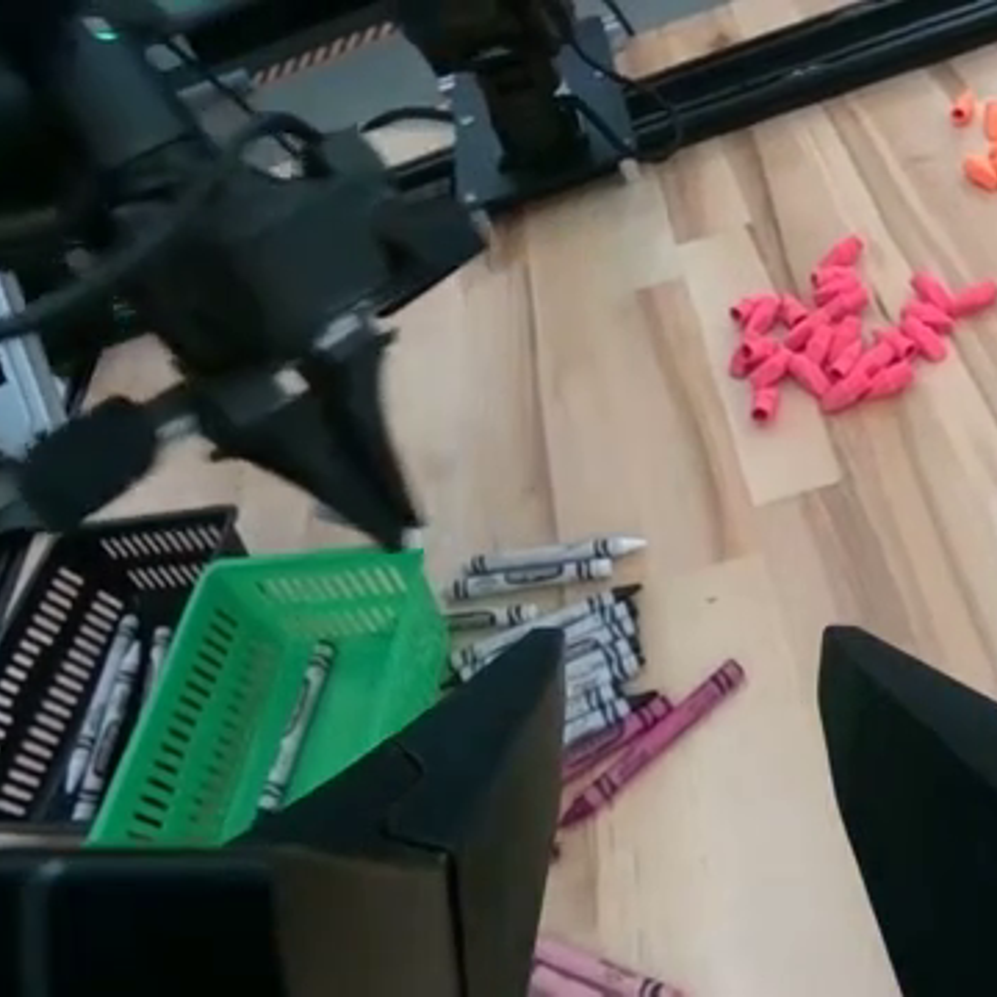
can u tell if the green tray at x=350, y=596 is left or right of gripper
My answer: left.
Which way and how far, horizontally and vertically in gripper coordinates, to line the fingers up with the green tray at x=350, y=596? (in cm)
The in-plane displacement from the gripper axis to the green tray at x=350, y=596 amounts to 12.9 centimeters to the left and 12.4 centimeters down.
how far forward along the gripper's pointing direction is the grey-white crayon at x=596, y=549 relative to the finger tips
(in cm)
About 28.2 centimeters.
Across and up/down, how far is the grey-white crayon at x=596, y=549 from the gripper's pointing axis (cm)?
You'd move 1.9 centimeters to the left and 10.8 centimeters down.
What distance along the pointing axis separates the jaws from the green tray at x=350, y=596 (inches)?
Close to 10.4 inches.
